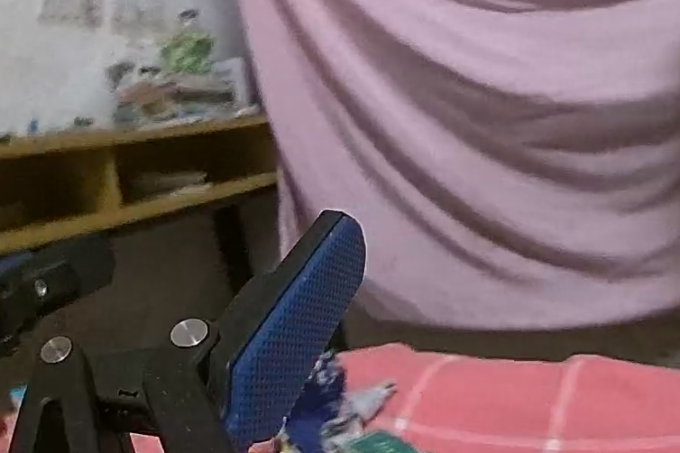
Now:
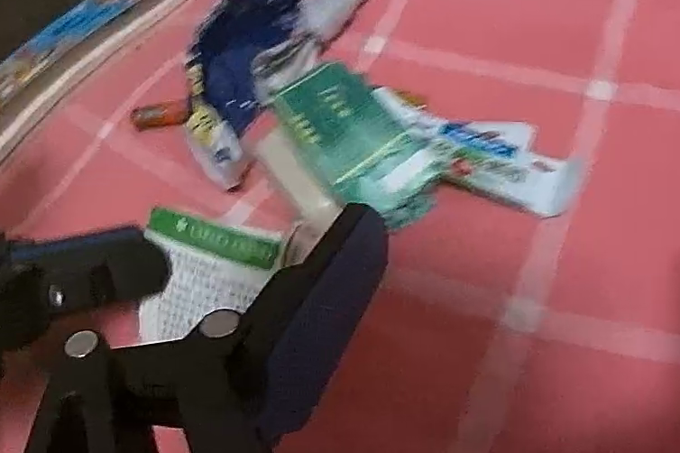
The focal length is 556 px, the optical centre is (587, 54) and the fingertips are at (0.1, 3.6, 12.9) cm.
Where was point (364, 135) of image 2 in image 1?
out of view
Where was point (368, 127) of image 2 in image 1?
out of view
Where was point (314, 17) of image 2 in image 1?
[357, 404]
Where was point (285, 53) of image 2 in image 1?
[342, 424]
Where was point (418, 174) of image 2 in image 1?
out of view
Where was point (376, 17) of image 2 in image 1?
[399, 407]
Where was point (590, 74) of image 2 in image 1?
[545, 437]
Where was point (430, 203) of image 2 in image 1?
out of view
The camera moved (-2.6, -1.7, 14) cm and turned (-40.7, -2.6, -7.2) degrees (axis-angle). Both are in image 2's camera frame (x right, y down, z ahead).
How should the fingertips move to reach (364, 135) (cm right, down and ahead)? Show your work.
Same point in image 1: out of view, so can't triangulate
Depth ~ 15.5 cm
Right of the camera ~ -6.6 cm
Down from the camera ~ 2.4 cm
Offset = (right, down, depth) - fingertips = (-6.6, 2.4, 15.5) - (0.1, 3.6, 12.9) = (-6.7, -1.2, 2.6) cm
Between the fingers? no
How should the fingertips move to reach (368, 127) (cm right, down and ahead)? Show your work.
Same point in image 1: out of view, so can't triangulate
Depth ~ 15.7 cm
Right of the camera ~ -6.6 cm
Down from the camera ~ 2.2 cm
Offset = (right, down, depth) - fingertips = (-6.6, 2.2, 15.7) - (0.1, 3.6, 12.9) = (-6.7, -1.4, 2.8) cm
Between the fingers? no
